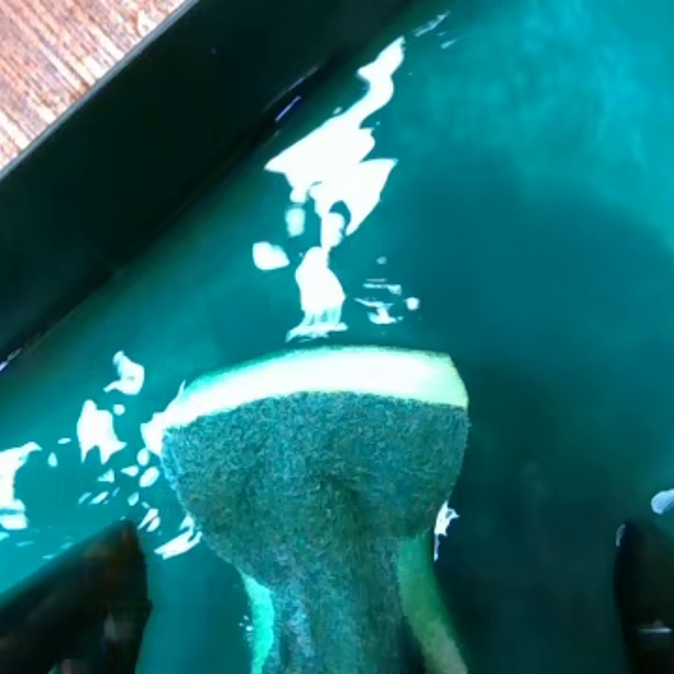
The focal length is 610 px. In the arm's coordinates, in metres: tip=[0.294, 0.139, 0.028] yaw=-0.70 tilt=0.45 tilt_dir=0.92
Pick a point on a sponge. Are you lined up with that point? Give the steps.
Sponge: pixel (313, 446)
Where the gripper would land: (380, 523)
Error right in the picture: about -0.011 m
Error up in the picture: about 0.014 m
Picture right, in the arm's axes = (cos(yaw), sin(yaw)) = (cos(-0.70), sin(-0.70)) = (0.765, -0.644)
Picture up, in the arm's axes = (-sin(yaw), cos(yaw)) = (0.644, 0.765)
Move = error right * picture right + error up * picture up = -0.011 * (0.765, -0.644) + 0.014 * (0.644, 0.765) = (0.001, 0.018) m
Target = tip + move = (0.294, 0.139) + (0.001, 0.018) = (0.295, 0.157) m
Length of the move = sqrt(0.001^2 + 0.018^2) = 0.018 m
Lined up (within 0.02 m)? 0.018 < 0.02, so yes
